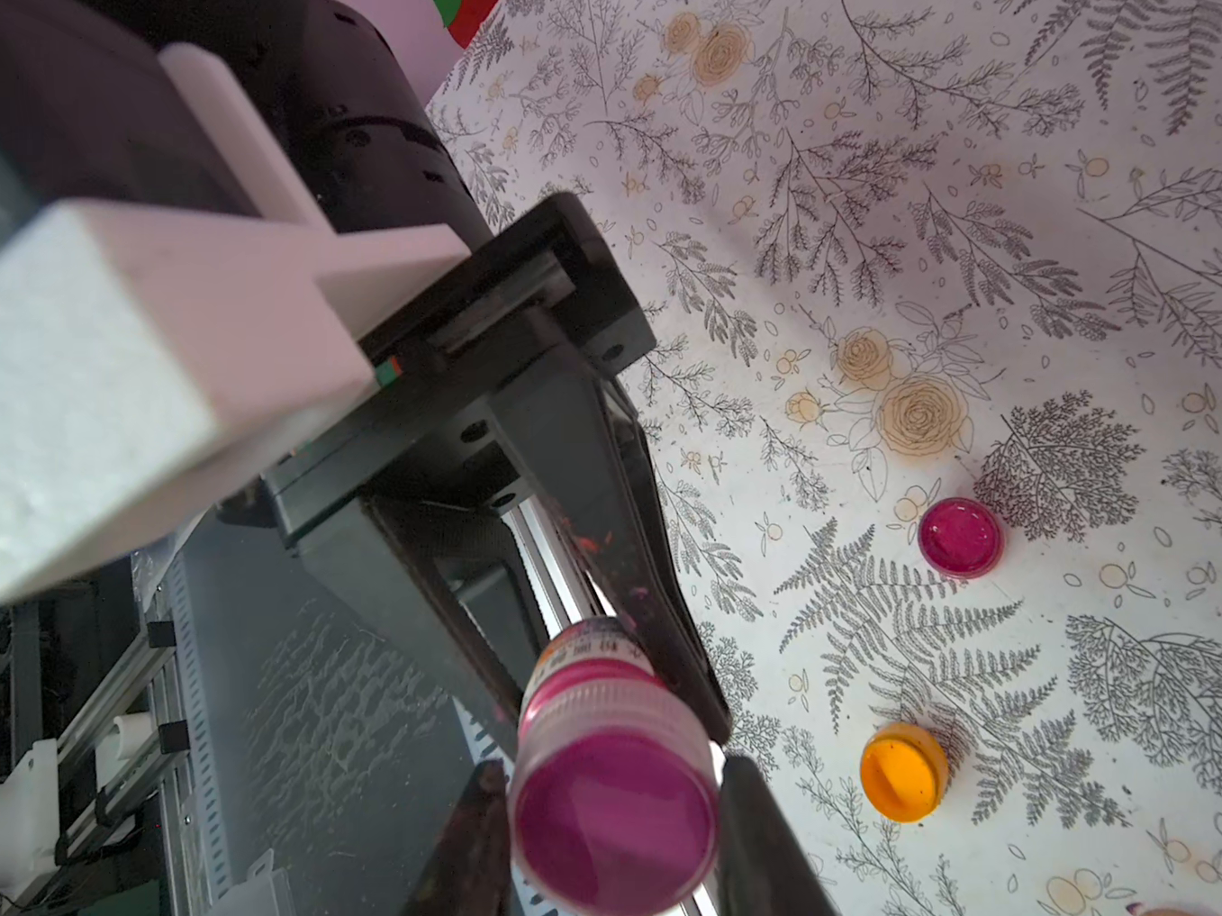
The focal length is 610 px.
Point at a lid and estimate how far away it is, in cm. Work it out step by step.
Position in the image: (612, 814)
Endpoints: (509, 799), (716, 799)
Apparent span = 716 − 509 = 207 px
True span ≈ 2.9 cm
Depth = focal length × true span ÷ apparent span = 610 × 2.9 ÷ 207 = 8.5 cm
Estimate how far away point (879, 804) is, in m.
0.27
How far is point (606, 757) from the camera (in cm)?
8.4
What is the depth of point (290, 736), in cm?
55.6
